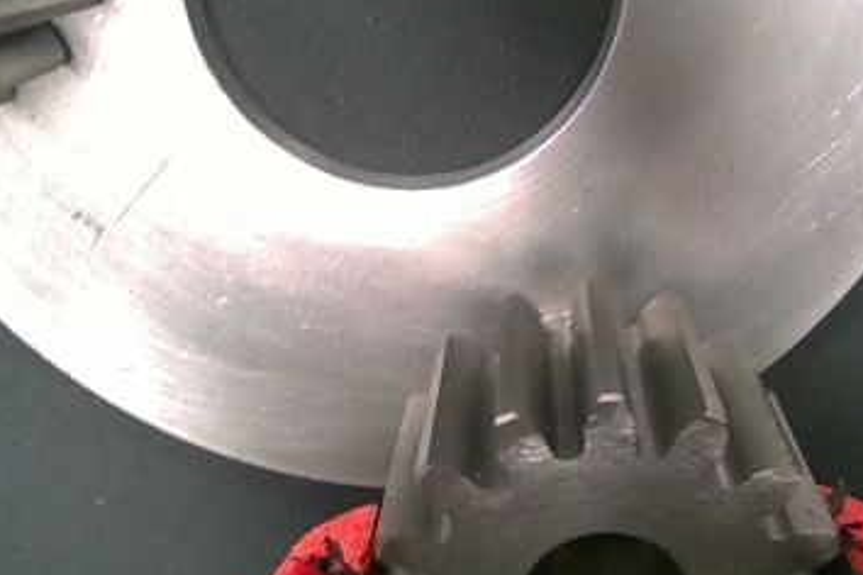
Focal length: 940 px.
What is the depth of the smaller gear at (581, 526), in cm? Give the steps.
Actual size ≈ 3.8 cm
Endpoints: (378, 535), (829, 517)
Size in pixels = √((829 − 378)² + (535 − 517)²) = 451 px
Distance from the camera = focal length × actual size / size in pixels = 940 × 3.8 / 451 = 7.9 cm
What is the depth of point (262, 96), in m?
0.116
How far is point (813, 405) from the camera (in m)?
0.138
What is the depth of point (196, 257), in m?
0.118
